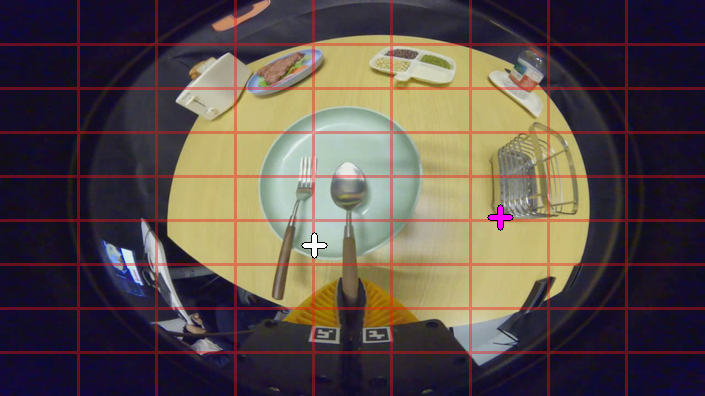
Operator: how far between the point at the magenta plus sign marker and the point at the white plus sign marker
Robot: approx 245 mm
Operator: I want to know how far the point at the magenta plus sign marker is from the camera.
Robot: Close to 176 mm.
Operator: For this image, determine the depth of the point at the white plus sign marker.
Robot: Close to 205 mm.
